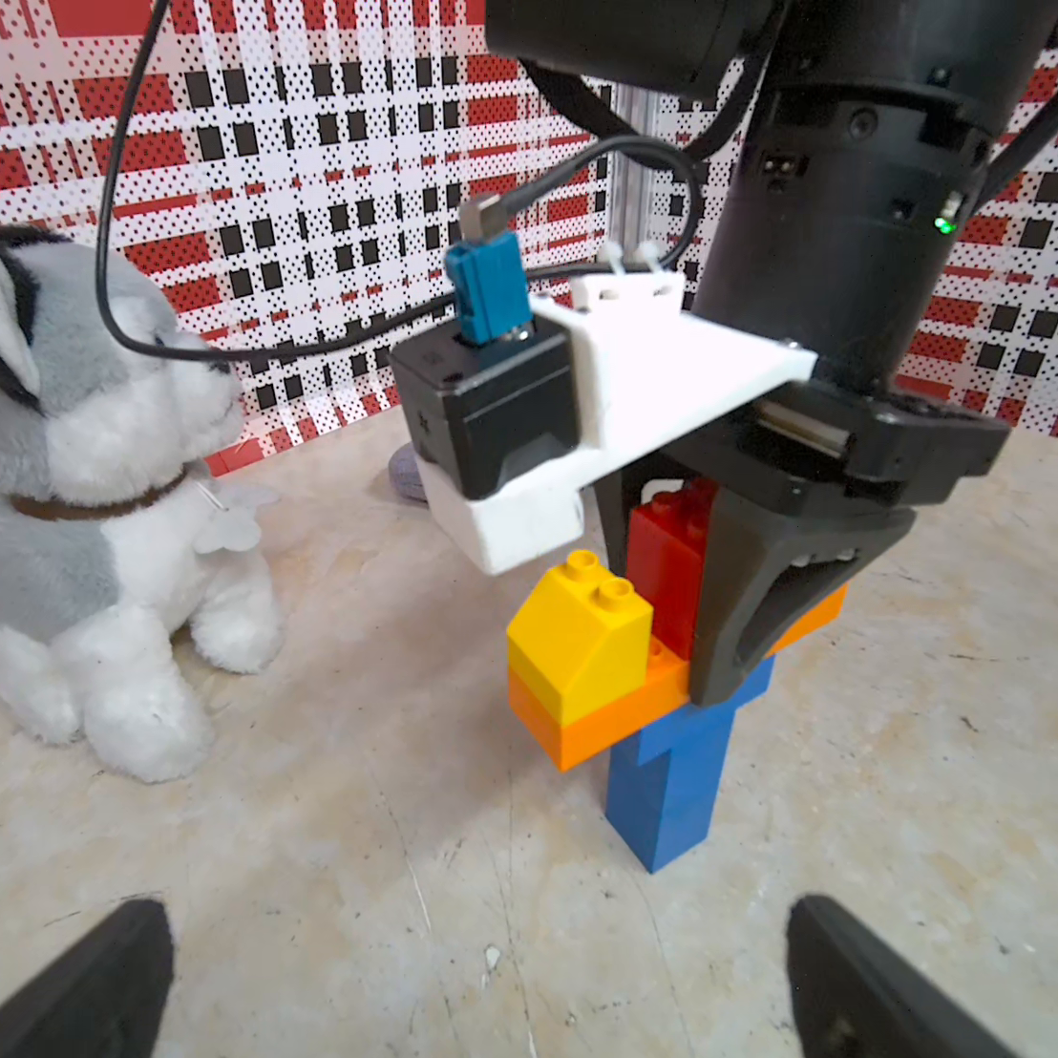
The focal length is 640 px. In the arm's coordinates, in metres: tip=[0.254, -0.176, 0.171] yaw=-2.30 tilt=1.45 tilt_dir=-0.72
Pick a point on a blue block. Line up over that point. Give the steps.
Blue block: at (676, 784)
Going straight down, the gripper lands: below the picture
Gap right in the picture ≈ 0.070 m
Gap up in the picture ≈ 0.109 m
Picture right, in the arm's axes = (cos(yaw), sin(yaw)) = (cos(-2.30), sin(-2.30)) = (-0.666, -0.746)
Picture up, in the arm's axes = (-sin(yaw), cos(yaw)) = (0.746, -0.666)
Move = gap right × picture right + gap up × picture up = 0.070 × (-0.666, -0.746) + 0.109 × (0.746, -0.666) = (0.035, -0.125) m
Target = tip + move = (0.254, -0.176) + (0.035, -0.125) = (0.289, -0.301) m
Distance to move = √(0.035² + (-0.125)²) = 0.130 m
Lined up before moving (within 0.02 m)? 0.130 ≥ 0.02, so no
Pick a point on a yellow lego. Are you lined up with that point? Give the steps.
Yellow lego: at (577, 625)
Going straight down, the gripper lands: below the picture
Gap right in the picture ≈ 0.029 m
Gap up in the picture ≈ 0.095 m
Picture right, in the arm's axes = (cos(yaw), sin(yaw)) = (cos(-2.30), sin(-2.30)) = (-0.666, -0.746)
Picture up, in the arm's axes = (-sin(yaw), cos(yaw)) = (0.746, -0.666)
Move = gap right × picture right + gap up × picture up = 0.029 × (-0.666, -0.746) + 0.095 × (0.746, -0.666) = (0.052, -0.085) m
Target = tip + move = (0.254, -0.176) + (0.052, -0.085) = (0.306, -0.261) m
Distance to move = √(0.052² + (-0.085)²) = 0.100 m
Lined up (within 0.02 m)? 0.100 ≥ 0.02, so no
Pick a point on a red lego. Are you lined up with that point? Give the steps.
Red lego: at (665, 567)
Going straight down, the gripper lands: below the picture
Gap right in the picture ≈ 0.061 m
Gap up in the picture ≈ 0.121 m
Picture right, in the arm's axes = (cos(yaw), sin(yaw)) = (cos(-2.30), sin(-2.30)) = (-0.666, -0.746)
Picture up, in the arm's axes = (-sin(yaw), cos(yaw)) = (0.746, -0.666)
Move = gap right × picture right + gap up × picture up = 0.061 × (-0.666, -0.746) + 0.121 × (0.746, -0.666) = (0.050, -0.126) m
Target = tip + move = (0.254, -0.176) + (0.050, -0.126) = (0.304, -0.302) m
Distance to move = √(0.050² + (-0.126)²) = 0.136 m
Lined up (within 0.02 m)? 0.136 ≥ 0.02, so no
